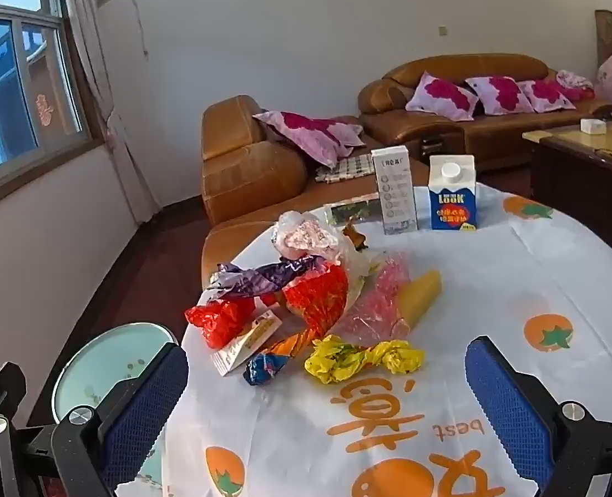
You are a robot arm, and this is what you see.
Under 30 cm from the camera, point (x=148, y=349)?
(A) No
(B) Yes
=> A
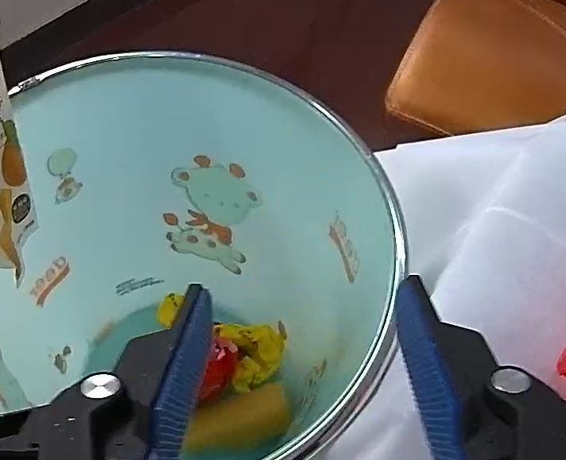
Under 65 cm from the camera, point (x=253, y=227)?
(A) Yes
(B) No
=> A
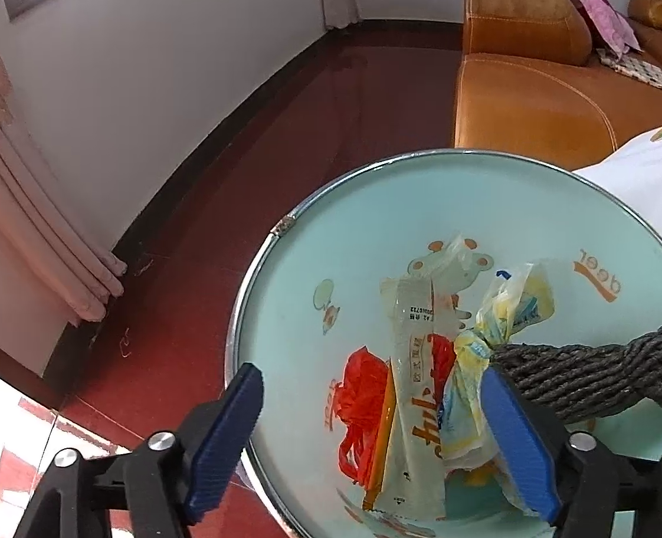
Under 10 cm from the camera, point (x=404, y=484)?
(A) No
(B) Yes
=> A
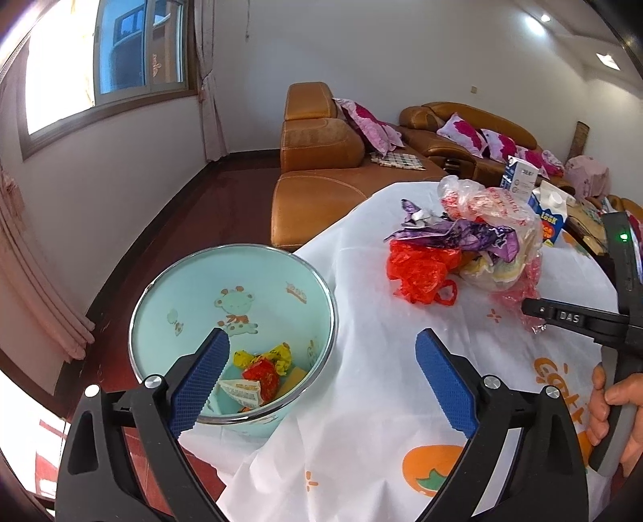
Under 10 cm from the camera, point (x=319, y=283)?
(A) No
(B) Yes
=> A
